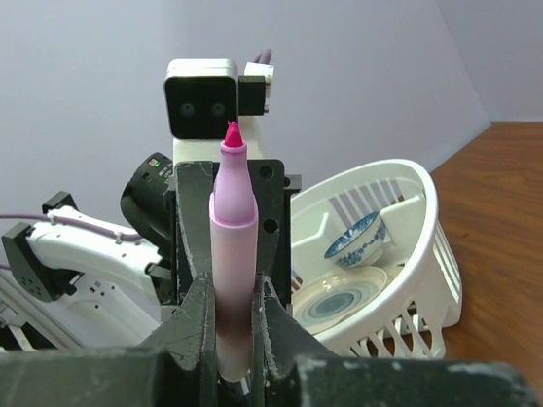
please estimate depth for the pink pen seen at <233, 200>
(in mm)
roughly 104 millimetres

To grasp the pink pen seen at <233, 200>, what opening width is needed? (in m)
roughly 0.013 metres

